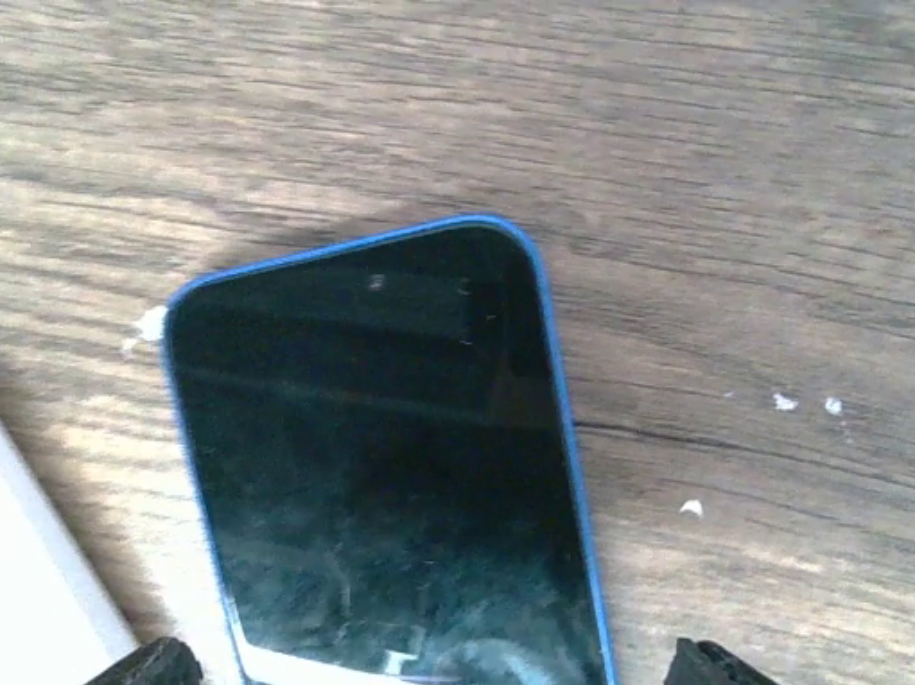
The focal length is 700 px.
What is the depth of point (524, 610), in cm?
12.8
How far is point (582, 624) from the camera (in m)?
0.127
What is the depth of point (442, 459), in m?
0.125
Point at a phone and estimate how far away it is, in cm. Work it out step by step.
Position in the image: (372, 395)
Endpoints: (225, 595), (587, 530)
Apparent span = √((587 - 225)² + (595 - 530)²) = 368 px
True span ≈ 7.0 cm
Distance from the camera = focal length × true span / apparent span = 700 × 7.0 / 368 = 13.3 cm
